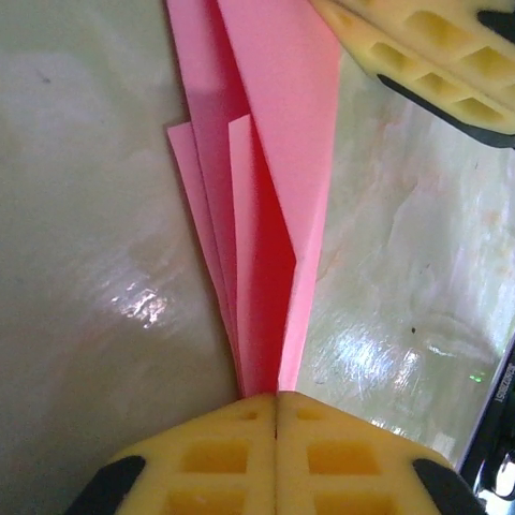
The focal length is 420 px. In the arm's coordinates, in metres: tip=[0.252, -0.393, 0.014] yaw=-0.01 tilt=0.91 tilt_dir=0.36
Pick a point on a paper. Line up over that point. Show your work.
Paper: pixel (258, 61)
Going straight down, the gripper lands at: (276, 388)
Offset right in the image ≈ -0.005 m
Offset up in the image ≈ 0.068 m
Image right, in the arm's axes = (cos(yaw), sin(yaw)) = (cos(-0.01), sin(-0.01)) = (1.000, -0.010)
Image up, in the arm's axes = (-sin(yaw), cos(yaw)) = (0.010, 1.000)
Move = offset right × image right + offset up × image up = -0.005 × (1.000, -0.010) + 0.068 × (0.010, 1.000) = (-0.004, 0.068) m
Goal = tip + move = (0.252, -0.393) + (-0.004, 0.068) = (0.248, -0.325) m
Distance to move = √((-0.004)² + 0.068²) = 0.068 m
Lined up to begin with (within 0.02 m)? 0.068 ≥ 0.02, so no
